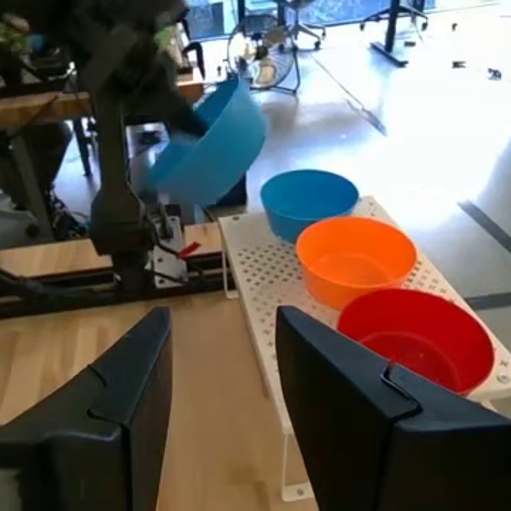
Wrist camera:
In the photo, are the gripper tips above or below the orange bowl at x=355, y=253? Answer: The gripper tips appear below the orange bowl at x=355, y=253 in the photo.
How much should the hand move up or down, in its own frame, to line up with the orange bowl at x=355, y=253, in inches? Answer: The gripper should go 5.0 inches down.
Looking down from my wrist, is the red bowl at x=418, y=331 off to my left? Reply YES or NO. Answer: NO.
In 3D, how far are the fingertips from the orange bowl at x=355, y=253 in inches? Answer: 17.4 inches away.
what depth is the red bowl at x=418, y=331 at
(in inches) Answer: Roughly 16.6 inches from the viewpoint.
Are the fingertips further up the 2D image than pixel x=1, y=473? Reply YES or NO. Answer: YES.
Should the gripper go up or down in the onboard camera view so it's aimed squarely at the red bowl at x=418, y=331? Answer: Down from the camera's view.
